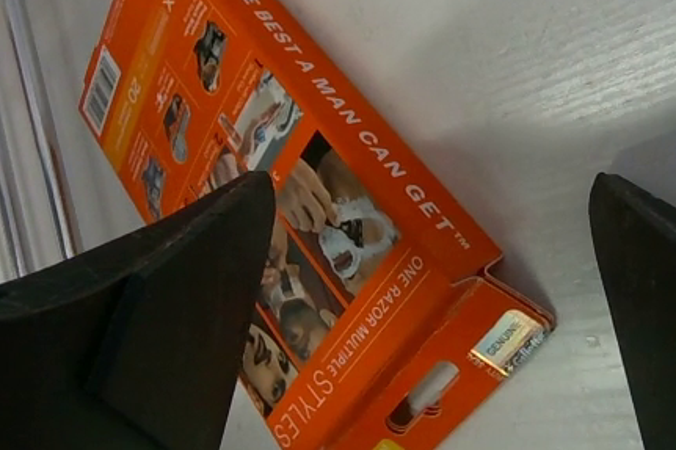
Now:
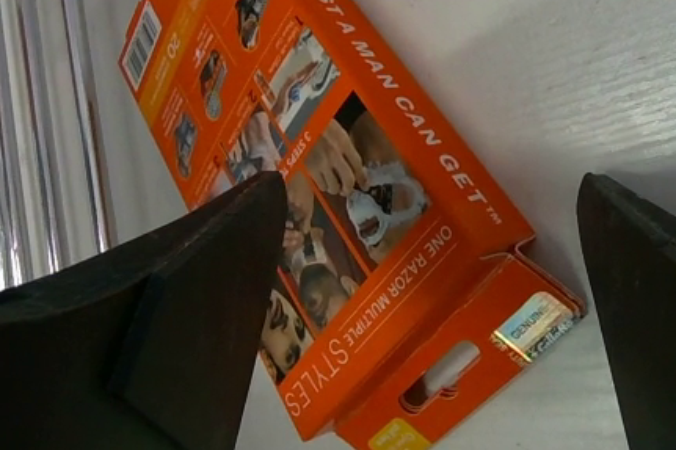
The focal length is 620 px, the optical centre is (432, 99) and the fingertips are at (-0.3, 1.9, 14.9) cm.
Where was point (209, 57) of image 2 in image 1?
[171, 101]
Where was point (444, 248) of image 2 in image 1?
[417, 277]
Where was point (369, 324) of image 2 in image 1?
[350, 354]
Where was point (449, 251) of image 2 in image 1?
[422, 280]
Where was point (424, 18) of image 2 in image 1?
[380, 51]
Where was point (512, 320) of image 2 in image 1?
[486, 338]
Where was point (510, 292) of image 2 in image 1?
[483, 312]
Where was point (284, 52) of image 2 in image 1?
[246, 94]
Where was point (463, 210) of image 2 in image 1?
[432, 239]
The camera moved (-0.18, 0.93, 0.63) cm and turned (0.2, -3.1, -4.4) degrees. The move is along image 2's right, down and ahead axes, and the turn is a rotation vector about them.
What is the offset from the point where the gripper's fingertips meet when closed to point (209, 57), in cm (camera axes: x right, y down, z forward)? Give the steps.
In image 1: (171, 101)
Lens distortion: small
With the camera's turn undone = (171, 101) rotated by (-0.2, 3.1, 4.4) degrees = (210, 85)
Disparity in y = 85 - 57 = 28 px
Pixels from centre = 85 - 99 = -14 px
Depth = (focal length * move down - pixels from centre * move ahead) / disparity = (620 * 0.93 - (-14) * 0.63) / 28 = (576.6 - (-8.82)) / 28 = 585.42 / 28 = 20.9 cm
Right of the camera = (x - centre x) * depth / focal length = (209 - 432) * 20.9 / 620 = -7.5 cm
Down from the camera = (y - centre y) * depth / focal length = (57 - 99) * 20.9 / 620 = -1.4 cm
Offset = (right, down, depth) - fingertips = (-7.5, -1.4, 20.9) - (-0.3, 1.9, 14.9) = (-7.2, -3.3, 6.0) cm
If I closed now, would that point be between the fingertips? no
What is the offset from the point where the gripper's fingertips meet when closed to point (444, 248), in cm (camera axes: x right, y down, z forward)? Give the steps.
In image 1: (417, 277)
Lens distortion: small
With the camera's turn undone = (417, 277) rotated by (-0.2, 3.1, 4.4) degrees = (437, 279)
Disparity in y = 279 - 248 = 31 px
Pixels from centre = 279 - 99 = 180 px
Depth = (focal length * move down - pixels from centre * move ahead) / disparity = (620 * 0.93 - 180 * 0.63) / 31 = (576.6 - 113.4) / 31 = 463.2 / 31 = 14.9 cm
Right of the camera = (x - centre x) * depth / focal length = (444 - 432) * 14.9 / 620 = 0.3 cm
Down from the camera = (y - centre y) * depth / focal length = (248 - 99) * 14.9 / 620 = 3.6 cm
Offset = (right, down, depth) - fingertips = (0.3, 3.6, 14.9) - (-0.3, 1.9, 14.9) = (0.6, 1.7, 0.0) cm
If I closed now, would that point be between the fingertips? maybe
